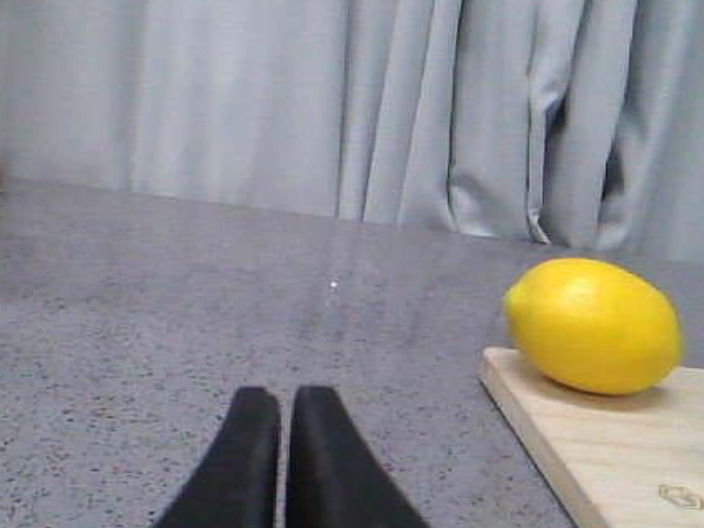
1. For this photo, is the point at x=581, y=44 or the point at x=235, y=472 closer to the camera?
point at x=235, y=472
2. By what amount is the point at x=456, y=184 deeper than the point at x=270, y=523? In mm, please. Leave out the unit.
708
3. Tell me which of the point at x=290, y=292 and the point at x=322, y=357 sits nearer to the lens.
point at x=322, y=357
4. What's the distance to the point at x=523, y=114 from the camera position? In mm, please. Leave out the unit.
757
5. The point at x=322, y=357 is how far from the point at x=235, y=472? In mm, please. Leave out the unit.
380
